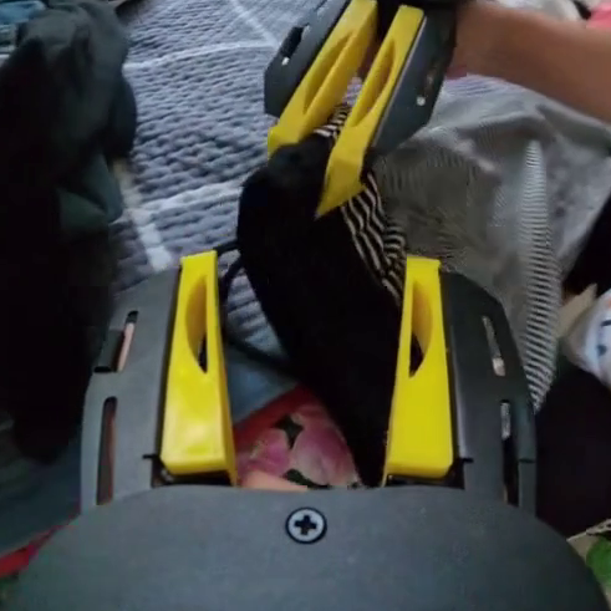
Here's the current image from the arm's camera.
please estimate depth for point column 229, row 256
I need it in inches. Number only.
6.7
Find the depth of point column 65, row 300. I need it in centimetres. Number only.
12.1
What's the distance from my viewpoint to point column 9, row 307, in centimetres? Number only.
8.3
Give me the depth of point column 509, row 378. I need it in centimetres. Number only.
7.9
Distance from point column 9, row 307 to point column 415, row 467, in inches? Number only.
4.6
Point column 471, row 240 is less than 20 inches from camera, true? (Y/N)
Y
